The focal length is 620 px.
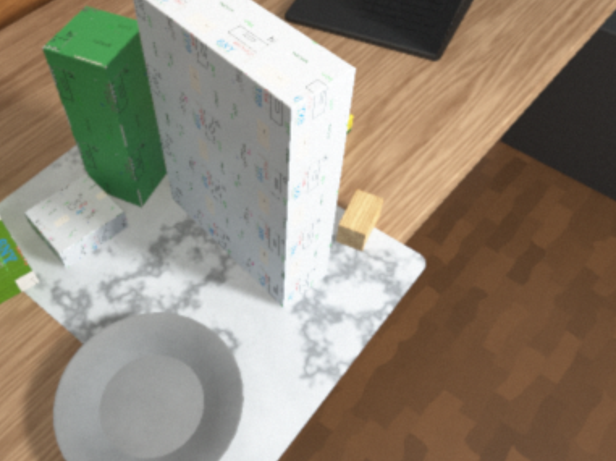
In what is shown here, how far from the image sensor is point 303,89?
0.42 m

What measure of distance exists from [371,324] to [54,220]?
0.35m

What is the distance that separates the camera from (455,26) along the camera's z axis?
81.1 cm

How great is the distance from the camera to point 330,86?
42.5 cm

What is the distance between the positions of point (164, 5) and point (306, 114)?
15.2 centimetres

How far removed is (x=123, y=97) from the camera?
575mm

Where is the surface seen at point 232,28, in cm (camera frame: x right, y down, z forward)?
(-5.7, -15.1, 45.5)

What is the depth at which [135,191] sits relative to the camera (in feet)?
2.20

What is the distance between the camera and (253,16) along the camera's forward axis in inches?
18.24

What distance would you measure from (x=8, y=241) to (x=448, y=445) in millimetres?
1030

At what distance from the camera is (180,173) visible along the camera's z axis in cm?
63.6

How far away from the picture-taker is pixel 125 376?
574mm

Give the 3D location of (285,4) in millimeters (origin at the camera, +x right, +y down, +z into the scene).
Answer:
(-35, -344, 933)

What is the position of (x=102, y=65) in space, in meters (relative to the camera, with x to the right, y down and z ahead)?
(-0.181, -0.146, 0.528)

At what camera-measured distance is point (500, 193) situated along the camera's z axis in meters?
1.74
